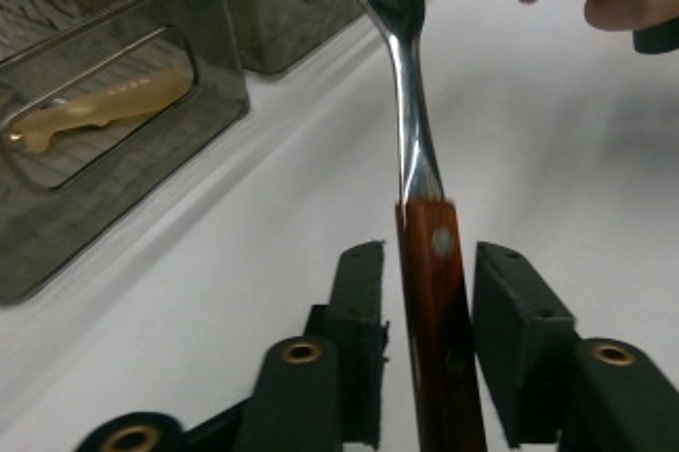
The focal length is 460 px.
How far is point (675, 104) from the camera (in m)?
0.276
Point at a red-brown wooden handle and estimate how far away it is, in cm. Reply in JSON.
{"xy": [440, 329], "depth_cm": 8.9}
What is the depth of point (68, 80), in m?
0.155
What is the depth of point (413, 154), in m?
0.115
